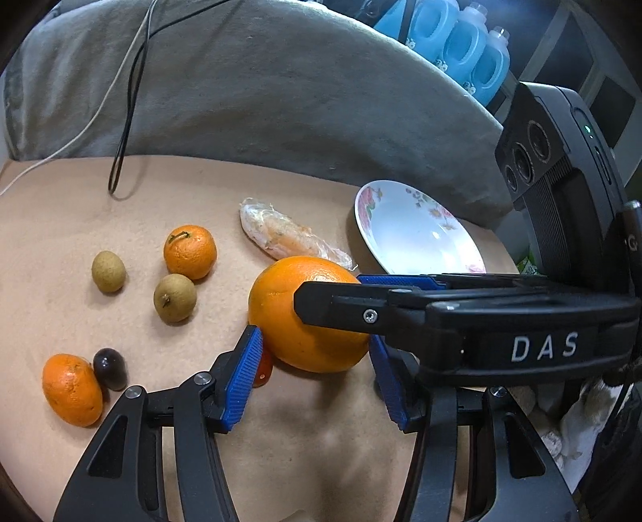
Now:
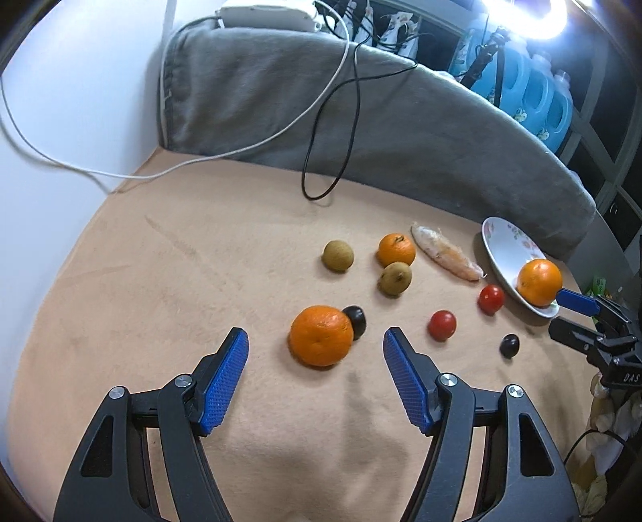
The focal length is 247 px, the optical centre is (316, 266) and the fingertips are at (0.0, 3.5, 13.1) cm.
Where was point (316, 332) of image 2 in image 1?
[49, 393]
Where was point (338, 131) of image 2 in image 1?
[152, 97]
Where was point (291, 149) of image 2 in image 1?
[110, 133]
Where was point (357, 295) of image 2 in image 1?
[127, 325]
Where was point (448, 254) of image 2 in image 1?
[282, 244]
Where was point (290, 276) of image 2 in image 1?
[63, 306]
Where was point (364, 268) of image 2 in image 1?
[145, 282]
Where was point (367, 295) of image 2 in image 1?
[140, 324]
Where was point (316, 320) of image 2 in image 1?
[46, 378]
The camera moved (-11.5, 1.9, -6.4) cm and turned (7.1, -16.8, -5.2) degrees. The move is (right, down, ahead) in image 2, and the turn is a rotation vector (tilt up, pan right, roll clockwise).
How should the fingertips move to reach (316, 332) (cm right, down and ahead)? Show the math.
Same point in image 1: (49, 393)
Lens distortion: too large to triangulate
Estimated depth ≈ 14.3 cm
Right of the camera = (x - centre x) * depth / focal length = (316 - 316) * 14.3 / 247 = 0.0 cm
Down from the camera = (y - centre y) * depth / focal length = (332 - 266) * 14.3 / 247 = 3.8 cm
Offset = (right, down, depth) - fingertips = (0.0, 3.8, 14.3) - (0.0, 3.5, 13.1) = (0.0, 0.3, 1.2) cm
Between the fingers? maybe
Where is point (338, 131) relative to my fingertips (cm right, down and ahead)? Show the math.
Same point in image 1: (152, 97)
Lens distortion: too large to triangulate
Estimated depth ≈ 27.5 cm
Right of the camera ≈ 2.7 cm
Down from the camera ≈ -17.0 cm
Offset = (right, down, depth) - fingertips = (2.7, -17.0, 27.5) - (0.0, 3.5, 13.1) = (2.7, -20.5, 14.4) cm
Between the fingers? no
